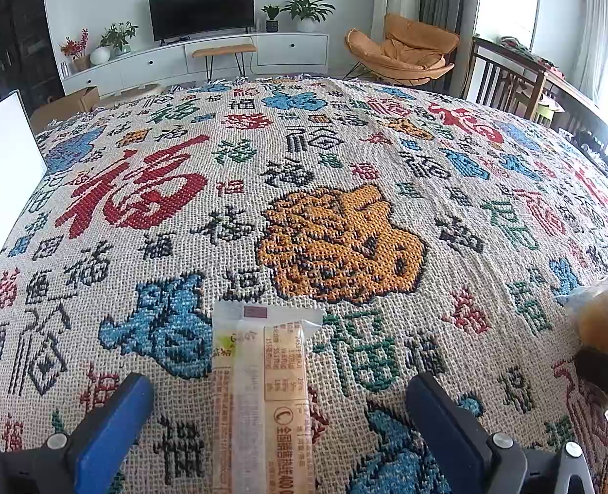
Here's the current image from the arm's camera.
[request] How much more distant from the viewpoint is the spot at (504,144) than the spot at (198,385) (meters)? Answer in JSON.
[reply] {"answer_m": 0.221}
[request] distance from camera to the spot at (53,313) (meters)? Answer in JSON.
[reply] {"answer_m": 0.116}
[request] Which lies at a shorter distance from the camera: the spot at (449,443) or the spot at (288,212)? Answer in JSON.
[reply] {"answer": "spot at (449,443)"}
[request] What is the distance between the camera and the spot at (159,260) (meters)? Answer in JSON.
[reply] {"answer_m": 0.143}
